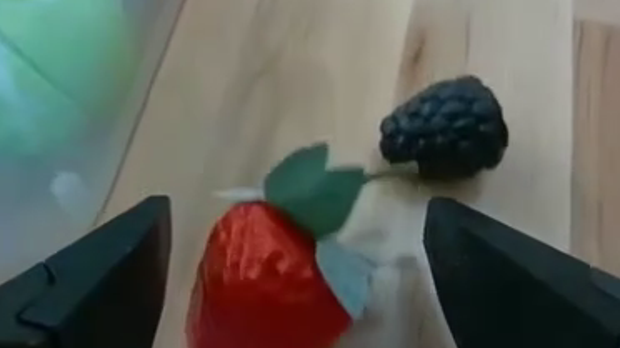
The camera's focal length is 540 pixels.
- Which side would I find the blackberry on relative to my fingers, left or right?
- Right
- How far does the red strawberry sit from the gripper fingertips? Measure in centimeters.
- 2.2 centimetres
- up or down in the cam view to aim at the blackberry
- Up
